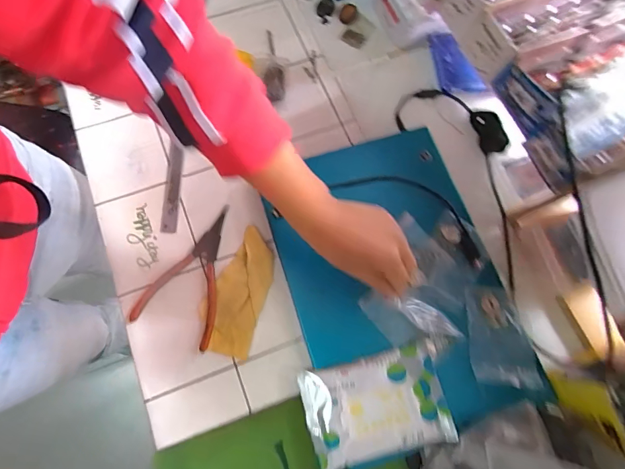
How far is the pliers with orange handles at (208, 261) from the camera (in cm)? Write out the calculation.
Endpoints: (226, 206), (129, 322)
Physical size ≈ 18.1 cm
Apparent size = √((226 − 129)² + (322 − 206)²) = 151 px
Focal length ≈ 410 px
Depth = focal length × physical size ÷ apparent size = 410 × 18.1 ÷ 151 = 49.1 cm
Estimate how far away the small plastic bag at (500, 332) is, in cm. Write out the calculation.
Endpoints: (487, 287), (514, 388)
Physical size ≈ 11.5 cm
Apparent size = √((514 − 487)² + (388 − 287)²) = 105 px
Depth = focal length × physical size ÷ apparent size = 410 × 11.5 ÷ 105 = 44.9 cm
